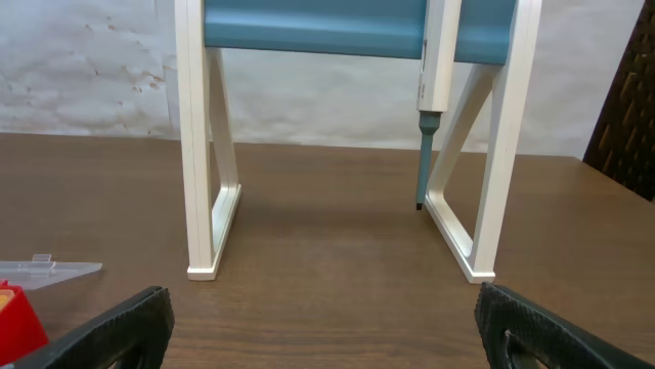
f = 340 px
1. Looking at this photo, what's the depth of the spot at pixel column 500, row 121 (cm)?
About 30.9 centimetres from the camera.
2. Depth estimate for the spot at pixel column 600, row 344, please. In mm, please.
Close to 66 millimetres.
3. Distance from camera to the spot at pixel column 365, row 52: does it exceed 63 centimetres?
No.
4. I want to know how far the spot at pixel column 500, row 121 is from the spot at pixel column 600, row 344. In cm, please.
28.2 centimetres
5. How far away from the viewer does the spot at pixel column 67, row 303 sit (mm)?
300 millimetres from the camera.
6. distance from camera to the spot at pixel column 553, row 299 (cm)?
I'd estimate 34.1 centimetres.
